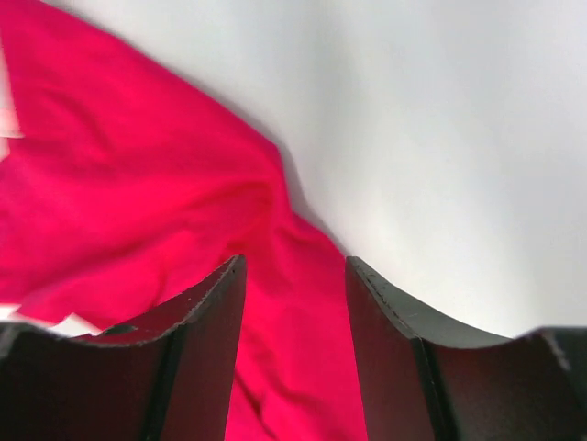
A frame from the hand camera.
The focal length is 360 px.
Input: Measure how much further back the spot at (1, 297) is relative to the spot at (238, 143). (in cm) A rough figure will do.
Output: 9 centimetres.
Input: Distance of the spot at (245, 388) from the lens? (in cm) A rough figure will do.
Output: 31 centimetres.
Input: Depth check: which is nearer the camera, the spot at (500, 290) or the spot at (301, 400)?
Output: The spot at (500, 290).
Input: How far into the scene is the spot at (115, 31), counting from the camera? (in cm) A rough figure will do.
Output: 27 centimetres.
